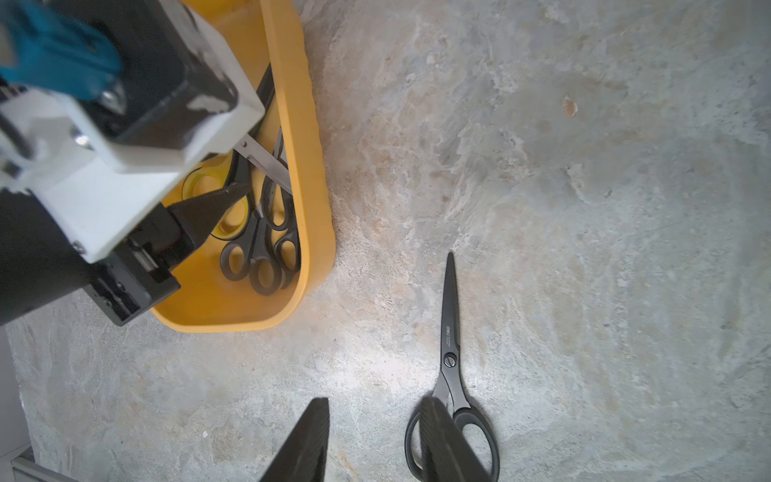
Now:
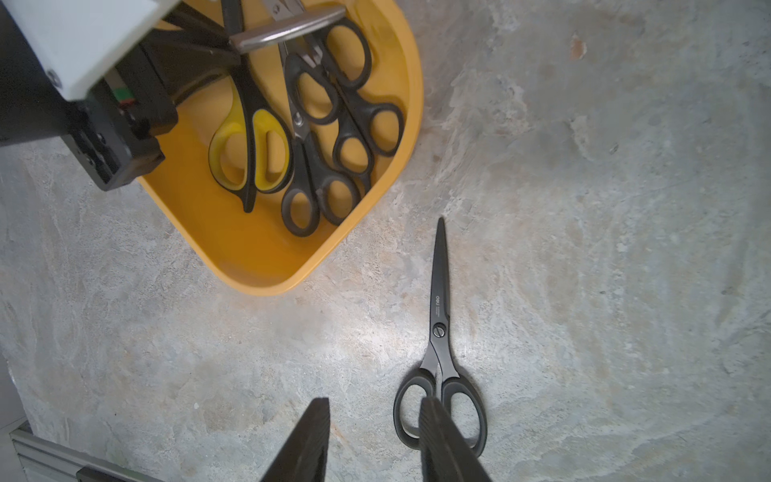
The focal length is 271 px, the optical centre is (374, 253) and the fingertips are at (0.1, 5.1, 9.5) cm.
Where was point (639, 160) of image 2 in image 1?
[631, 203]
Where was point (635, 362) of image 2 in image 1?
[644, 394]
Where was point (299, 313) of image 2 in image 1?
[313, 341]
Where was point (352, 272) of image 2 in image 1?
[365, 302]
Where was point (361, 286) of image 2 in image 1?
[373, 315]
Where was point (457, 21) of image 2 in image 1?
[462, 83]
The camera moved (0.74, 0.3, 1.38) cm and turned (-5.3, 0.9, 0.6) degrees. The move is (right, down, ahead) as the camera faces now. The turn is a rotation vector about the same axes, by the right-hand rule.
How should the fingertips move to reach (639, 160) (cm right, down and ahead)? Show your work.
In image 1: (631, 203)
Lens distortion: small, but non-square pixels can throw off triangulation
Depth ≈ 15.0 cm
Right of the camera ≈ 14.7 cm
Down from the camera ≈ -4.8 cm
Offset = (right, down, depth) - fingertips = (14.7, -4.8, 15.0) - (0.1, 5.1, 9.5) = (14.6, -9.9, 5.5) cm
Is that point where the fingertips would close? no
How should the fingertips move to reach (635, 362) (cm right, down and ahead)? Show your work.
In image 1: (644, 394)
Lens distortion: small, but non-square pixels can throw off triangulation
Depth ≈ 17.1 cm
Right of the camera ≈ 16.6 cm
Down from the camera ≈ 6.4 cm
Offset = (right, down, depth) - fingertips = (16.6, 6.4, 17.1) - (0.1, 5.1, 9.5) = (16.5, 1.3, 7.6) cm
Is that point where the fingertips would close? no
